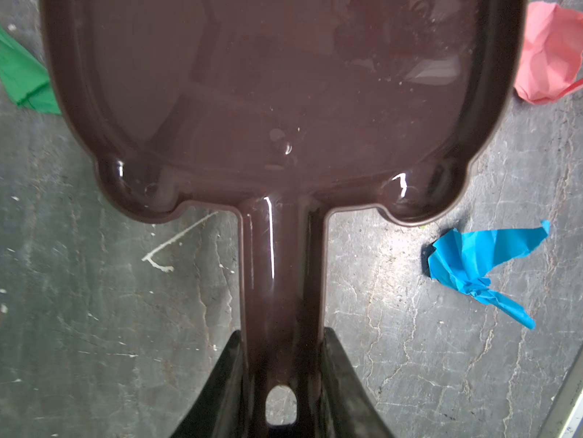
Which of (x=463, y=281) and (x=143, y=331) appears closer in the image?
(x=463, y=281)

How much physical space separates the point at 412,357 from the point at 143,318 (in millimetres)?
214

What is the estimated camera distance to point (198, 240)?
7.40 inches

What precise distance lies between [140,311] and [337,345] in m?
0.186

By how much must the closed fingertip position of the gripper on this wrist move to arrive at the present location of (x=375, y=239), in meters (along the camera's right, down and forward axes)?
(0.067, -0.033, 0.091)

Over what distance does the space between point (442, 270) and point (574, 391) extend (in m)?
0.141

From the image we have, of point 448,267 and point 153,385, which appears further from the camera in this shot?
point 153,385

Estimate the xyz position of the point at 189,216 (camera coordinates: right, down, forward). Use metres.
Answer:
(-0.079, -0.002, 0.186)

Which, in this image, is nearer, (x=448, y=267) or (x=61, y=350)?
(x=448, y=267)

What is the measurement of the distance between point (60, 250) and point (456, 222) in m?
0.307

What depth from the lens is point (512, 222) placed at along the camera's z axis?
185 millimetres

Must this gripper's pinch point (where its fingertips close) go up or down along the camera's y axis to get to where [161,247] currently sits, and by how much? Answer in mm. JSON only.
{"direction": "up", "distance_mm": 26}

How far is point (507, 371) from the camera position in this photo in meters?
0.199

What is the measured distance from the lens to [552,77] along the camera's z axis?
0.168 metres

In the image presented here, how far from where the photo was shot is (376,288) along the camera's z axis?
191 mm

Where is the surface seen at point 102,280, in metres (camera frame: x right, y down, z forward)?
(-0.152, 0.046, 0.193)

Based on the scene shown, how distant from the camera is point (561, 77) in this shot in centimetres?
16.8

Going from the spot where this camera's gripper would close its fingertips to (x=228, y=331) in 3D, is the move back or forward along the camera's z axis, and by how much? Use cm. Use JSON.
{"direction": "forward", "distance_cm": 10.0}

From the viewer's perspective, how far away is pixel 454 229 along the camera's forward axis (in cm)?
18.0

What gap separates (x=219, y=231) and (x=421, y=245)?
15.3 centimetres

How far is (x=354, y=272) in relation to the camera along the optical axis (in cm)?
19.0

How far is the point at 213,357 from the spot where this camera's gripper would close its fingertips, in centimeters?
13.1

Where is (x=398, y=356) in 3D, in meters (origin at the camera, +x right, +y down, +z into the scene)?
(0.083, 0.099, 0.198)

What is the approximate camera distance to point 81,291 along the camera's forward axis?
19.4 cm

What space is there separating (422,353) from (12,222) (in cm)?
33.7
